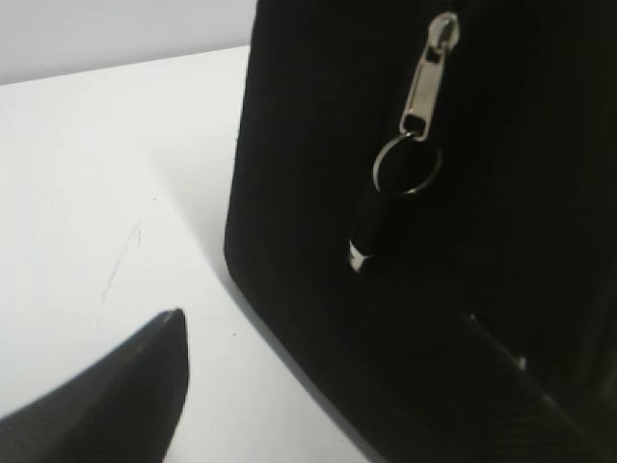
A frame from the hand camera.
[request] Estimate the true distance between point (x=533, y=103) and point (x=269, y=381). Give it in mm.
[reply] approx 145 mm
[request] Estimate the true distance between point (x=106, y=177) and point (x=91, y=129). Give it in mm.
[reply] approx 61 mm
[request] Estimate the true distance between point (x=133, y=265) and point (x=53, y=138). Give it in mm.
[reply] approx 135 mm
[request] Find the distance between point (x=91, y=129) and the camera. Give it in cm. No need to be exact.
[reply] 33 cm.
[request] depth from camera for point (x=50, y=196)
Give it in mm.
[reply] Depth: 269 mm.
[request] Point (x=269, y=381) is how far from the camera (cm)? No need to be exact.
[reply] The depth is 20 cm.
